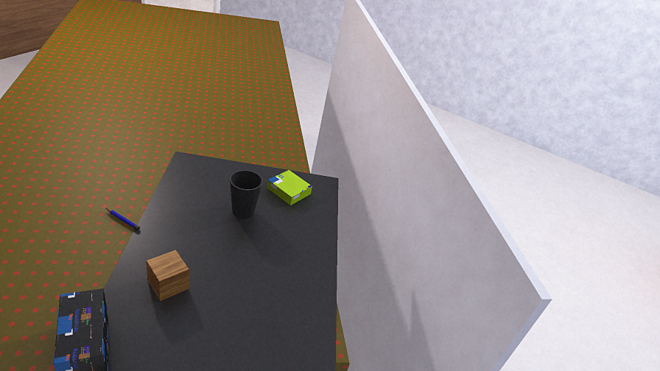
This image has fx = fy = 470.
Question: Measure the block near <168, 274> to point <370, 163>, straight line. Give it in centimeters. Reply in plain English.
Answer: Measured in 3D, the distance from the block near <168, 274> to point <370, 163> is 97.4 cm.

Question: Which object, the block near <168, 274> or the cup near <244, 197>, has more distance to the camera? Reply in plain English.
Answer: Of the block near <168, 274> and the cup near <244, 197>, the more remote from the camera is the cup.

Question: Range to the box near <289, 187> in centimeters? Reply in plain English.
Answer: The distance from the camera to the box near <289, 187> is 114.2 cm.

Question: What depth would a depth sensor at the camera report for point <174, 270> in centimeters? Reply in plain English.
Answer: The distance from the camera to point <174, 270> is 84.2 cm.

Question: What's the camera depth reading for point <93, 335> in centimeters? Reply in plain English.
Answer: Point <93, 335> lies at roughly 69.6 cm from the camera.

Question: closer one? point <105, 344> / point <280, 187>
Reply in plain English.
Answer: For point <105, 344> versus point <280, 187>, closer to the camera is point <105, 344>.

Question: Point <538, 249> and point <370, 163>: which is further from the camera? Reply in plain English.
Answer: Of the two, point <538, 249> and point <370, 163>, the farther is point <538, 249>.

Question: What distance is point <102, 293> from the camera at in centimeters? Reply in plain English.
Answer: Point <102, 293> appears at a camera distance of 75.5 cm.

